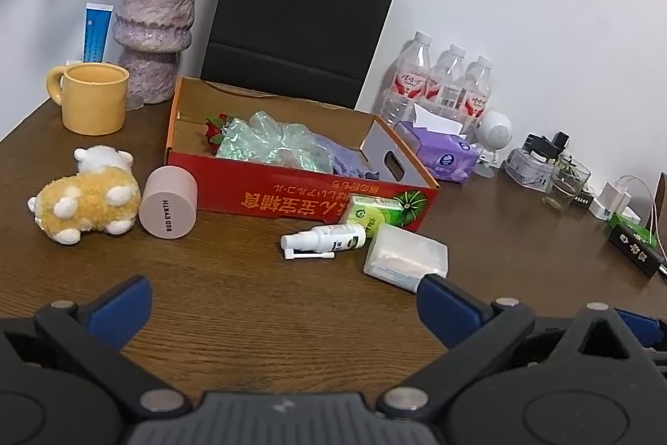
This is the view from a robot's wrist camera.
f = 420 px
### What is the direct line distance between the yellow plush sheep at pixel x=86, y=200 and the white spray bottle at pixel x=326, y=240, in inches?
9.4 in

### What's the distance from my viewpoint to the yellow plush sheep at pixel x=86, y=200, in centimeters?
34.1 cm

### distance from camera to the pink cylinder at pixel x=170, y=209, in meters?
0.378 m

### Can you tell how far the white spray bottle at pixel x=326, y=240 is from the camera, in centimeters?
42.8 cm

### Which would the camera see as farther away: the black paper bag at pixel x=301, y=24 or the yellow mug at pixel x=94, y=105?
the black paper bag

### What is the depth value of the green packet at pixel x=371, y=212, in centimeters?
46.3 cm

